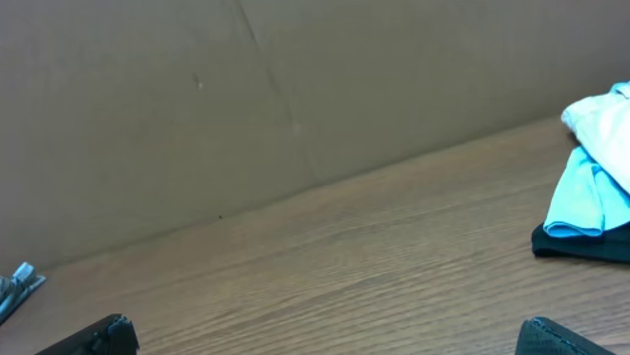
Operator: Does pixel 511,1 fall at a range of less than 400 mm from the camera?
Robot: nope
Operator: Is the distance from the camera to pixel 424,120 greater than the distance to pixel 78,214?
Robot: nope
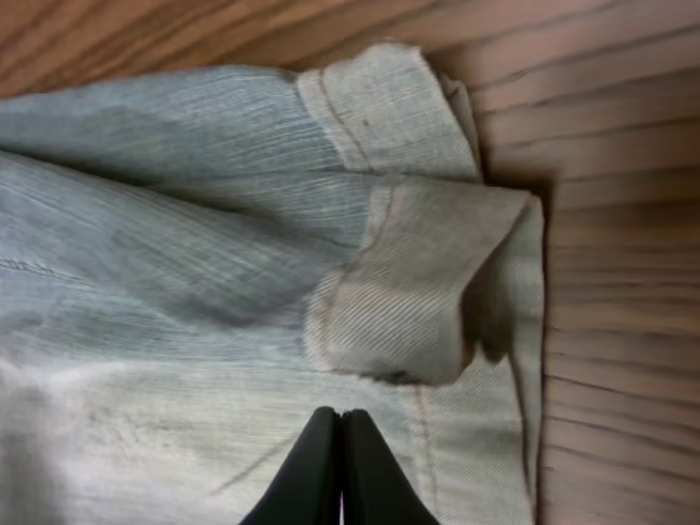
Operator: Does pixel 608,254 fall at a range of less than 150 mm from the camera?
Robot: yep
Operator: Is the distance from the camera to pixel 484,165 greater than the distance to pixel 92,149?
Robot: nope
